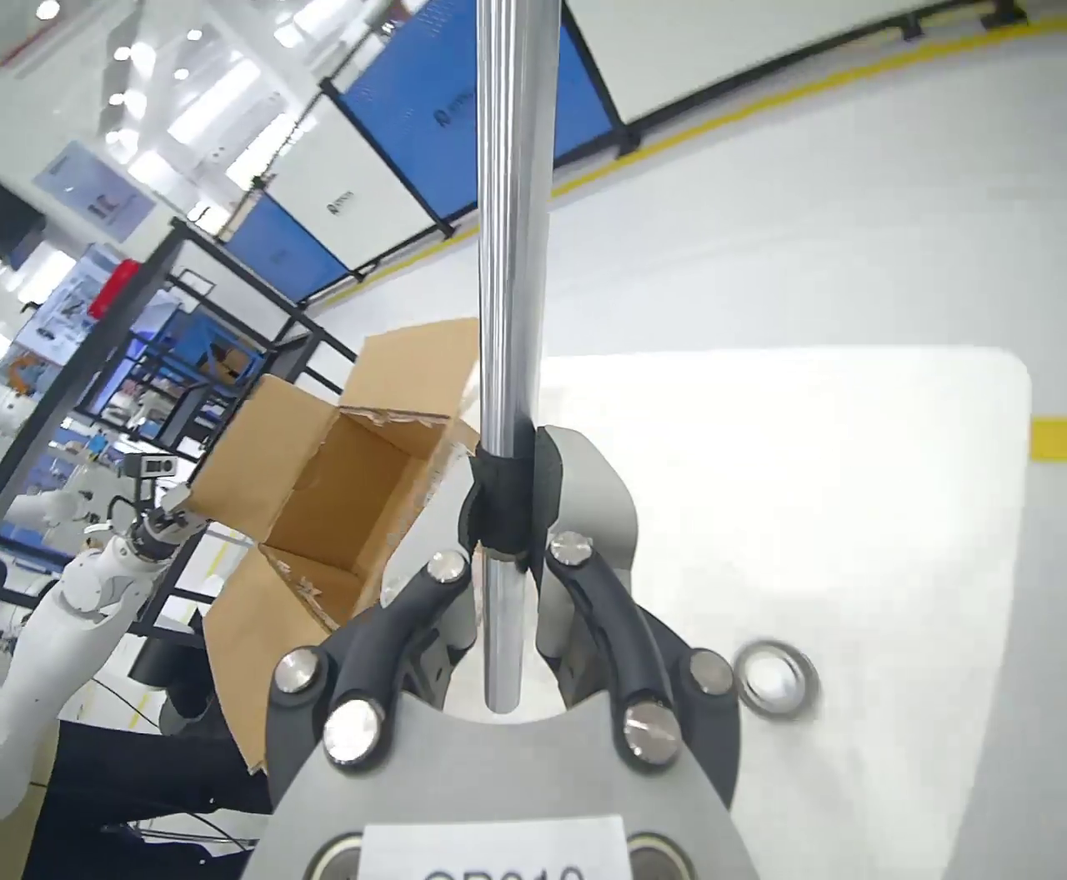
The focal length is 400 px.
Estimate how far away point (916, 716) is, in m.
0.229
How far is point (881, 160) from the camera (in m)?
1.132
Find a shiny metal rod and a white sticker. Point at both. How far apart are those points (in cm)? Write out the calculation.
Shiny metal rod: pixel (509, 207), depth ≈ 8.6 cm
White sticker: pixel (491, 850), depth ≈ 5.0 cm
Difference across the image ≈ 10.3 cm
Depth difference = 8.6 − 5.0 = 3.6 cm
Straight-line distance = √(difference across the image² + depth difference²) = √(10.3² + 3.6²) = 10.9 cm
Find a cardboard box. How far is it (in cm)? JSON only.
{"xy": [333, 475], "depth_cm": 63.4}
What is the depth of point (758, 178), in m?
1.416
